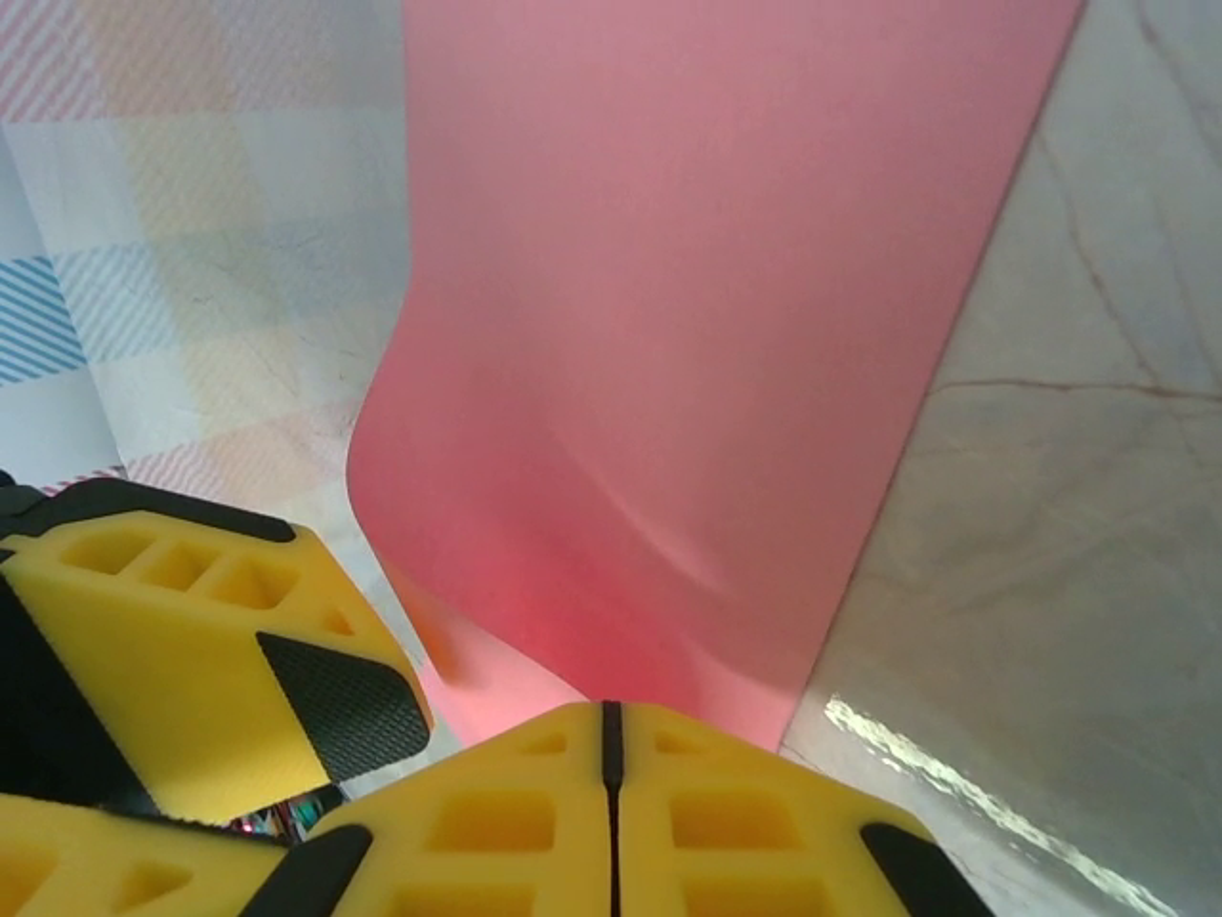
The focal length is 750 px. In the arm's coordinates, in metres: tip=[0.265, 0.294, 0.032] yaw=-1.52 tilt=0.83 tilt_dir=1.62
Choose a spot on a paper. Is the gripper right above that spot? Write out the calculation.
Paper: pixel (707, 325)
Going straight down, the gripper lands at: (732, 658)
Error right in the picture: about -0.007 m
Error up in the picture: about 0.047 m
Picture right, in the arm's axes = (cos(yaw), sin(yaw)) = (cos(-1.52), sin(-1.52)) = (0.051, -0.999)
Picture up, in the arm's axes = (-sin(yaw), cos(yaw)) = (0.999, 0.051)
Move = error right * picture right + error up * picture up = -0.007 * (0.051, -0.999) + 0.047 * (0.999, 0.051) = (0.047, 0.009) m
Goal = tip + move = (0.265, 0.294) + (0.047, 0.009) = (0.312, 0.303) m
Distance to move = sqrt(0.047^2 + 0.009^2) = 0.048 m
Lined up (within 0.02 m)? 0.048 >= 0.02, so no
